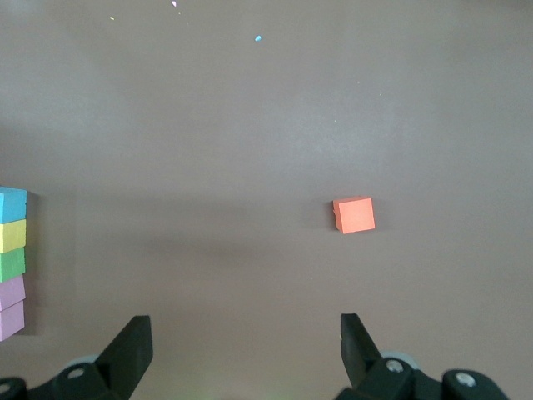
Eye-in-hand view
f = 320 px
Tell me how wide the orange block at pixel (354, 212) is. I'd say 69mm.
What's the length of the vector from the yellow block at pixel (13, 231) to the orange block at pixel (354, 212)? Around 683mm.
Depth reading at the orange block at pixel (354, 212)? Roughly 606mm from the viewpoint.
